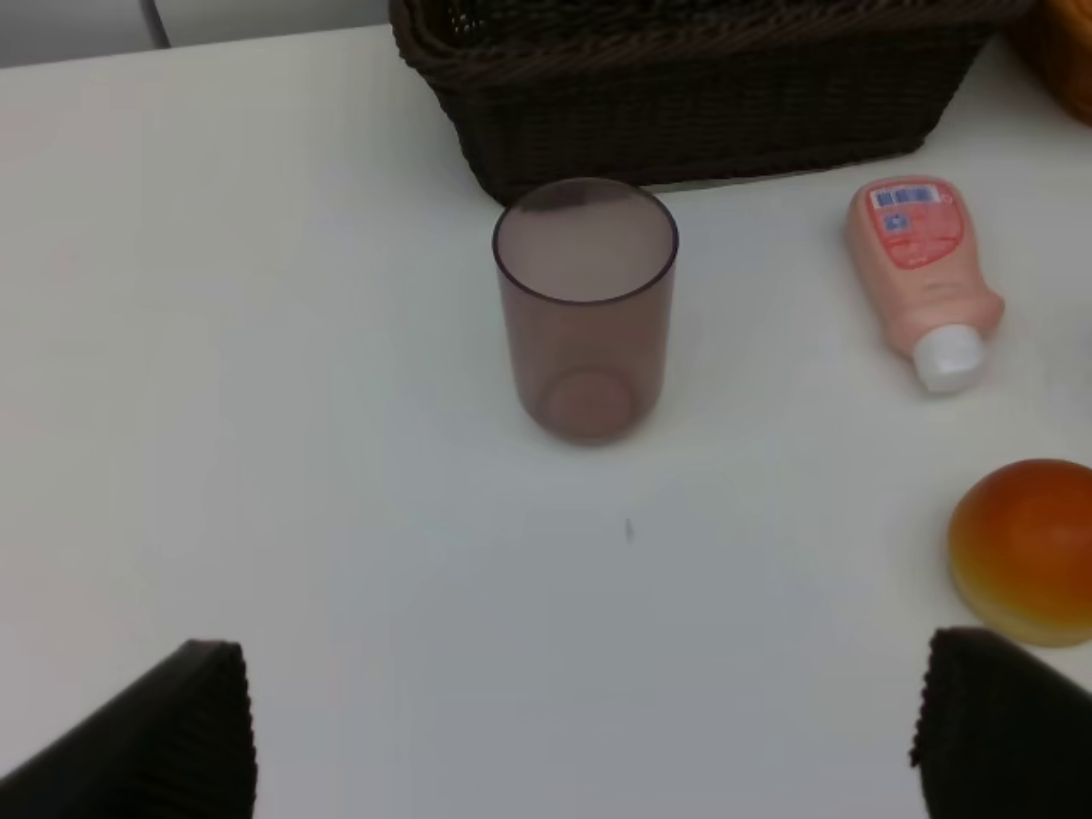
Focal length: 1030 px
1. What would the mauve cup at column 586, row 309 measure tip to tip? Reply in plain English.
Roughly 107mm.
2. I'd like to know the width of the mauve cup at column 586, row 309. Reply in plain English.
I'd put it at 63mm.
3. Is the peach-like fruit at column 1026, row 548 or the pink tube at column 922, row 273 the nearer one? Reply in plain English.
The peach-like fruit, I think.
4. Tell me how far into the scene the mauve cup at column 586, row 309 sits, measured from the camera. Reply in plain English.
The camera is 358mm from the mauve cup at column 586, row 309.
